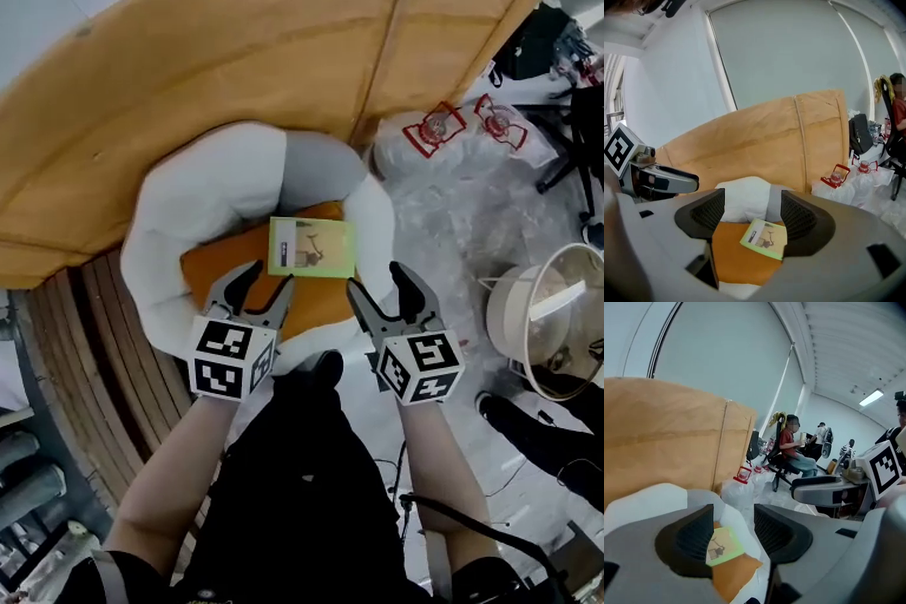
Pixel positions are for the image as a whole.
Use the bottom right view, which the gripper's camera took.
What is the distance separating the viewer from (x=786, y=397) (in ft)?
6.36

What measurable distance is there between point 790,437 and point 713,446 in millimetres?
1261

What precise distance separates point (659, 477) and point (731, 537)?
470 millimetres

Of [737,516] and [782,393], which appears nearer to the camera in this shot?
[737,516]

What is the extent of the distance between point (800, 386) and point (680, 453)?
130.62 inches

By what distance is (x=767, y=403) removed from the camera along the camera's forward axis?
141.8 centimetres

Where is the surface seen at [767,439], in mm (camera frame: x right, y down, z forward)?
(243, -264, 1881)

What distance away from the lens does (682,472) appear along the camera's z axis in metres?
0.45

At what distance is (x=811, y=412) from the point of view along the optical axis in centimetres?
341.9

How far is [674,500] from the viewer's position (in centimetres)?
34.0

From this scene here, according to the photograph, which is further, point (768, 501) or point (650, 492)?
point (768, 501)

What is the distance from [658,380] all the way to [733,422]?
0.50 metres

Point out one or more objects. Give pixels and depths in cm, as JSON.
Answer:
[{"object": "book", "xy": [723, 545], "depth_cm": 32.2}]

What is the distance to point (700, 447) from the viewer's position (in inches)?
19.85

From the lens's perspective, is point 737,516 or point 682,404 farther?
point 737,516

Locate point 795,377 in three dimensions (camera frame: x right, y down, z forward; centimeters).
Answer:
(96.6, -167.7, 190.2)

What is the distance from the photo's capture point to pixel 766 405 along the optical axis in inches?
55.72

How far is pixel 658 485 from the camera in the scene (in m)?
0.30
